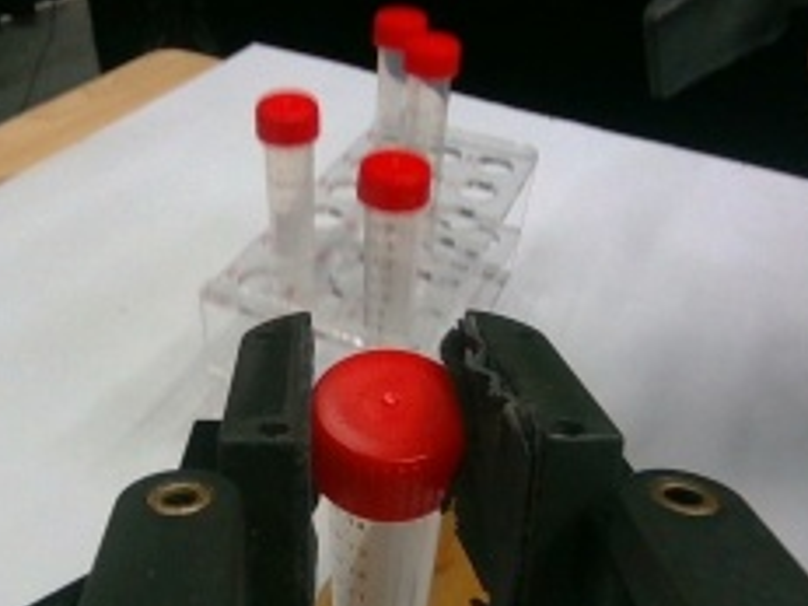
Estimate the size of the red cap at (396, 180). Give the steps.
Physical size ≈ 2.0 cm
Endpoints: (358, 180), (428, 180)
Size in pixels = 428 - 358 = 70 px
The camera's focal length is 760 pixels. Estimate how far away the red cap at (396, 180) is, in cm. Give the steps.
Depth = focal length · physical size / size in pixels = 760 · 2.0 / 70 = 21.7 cm
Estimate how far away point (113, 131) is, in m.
0.51
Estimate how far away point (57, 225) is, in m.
0.42
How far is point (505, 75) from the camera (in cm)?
104.4
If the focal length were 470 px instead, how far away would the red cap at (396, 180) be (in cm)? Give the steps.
Depth = focal length · physical size / size in pixels = 470 · 2.0 / 70 = 13.4 cm
